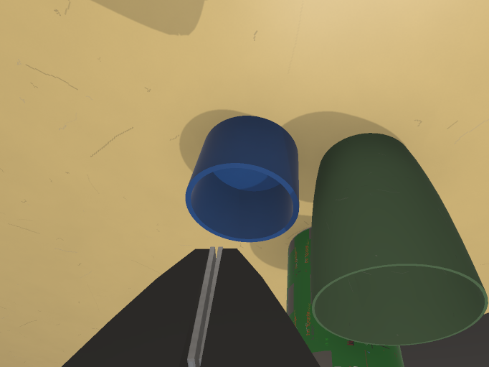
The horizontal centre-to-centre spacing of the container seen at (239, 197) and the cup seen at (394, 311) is 8cm.
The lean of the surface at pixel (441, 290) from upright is 1 degree.
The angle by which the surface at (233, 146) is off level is 89 degrees.
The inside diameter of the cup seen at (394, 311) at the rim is 7cm.
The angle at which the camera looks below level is 46 degrees.
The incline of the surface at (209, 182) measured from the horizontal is 89 degrees.
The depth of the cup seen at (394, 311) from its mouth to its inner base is 9cm.
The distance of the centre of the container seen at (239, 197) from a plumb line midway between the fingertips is 7cm.
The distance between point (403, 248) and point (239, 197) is 13cm.
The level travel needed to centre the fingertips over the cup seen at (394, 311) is 10cm.
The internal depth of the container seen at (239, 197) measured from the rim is 4cm.
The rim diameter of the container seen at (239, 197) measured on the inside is 6cm.
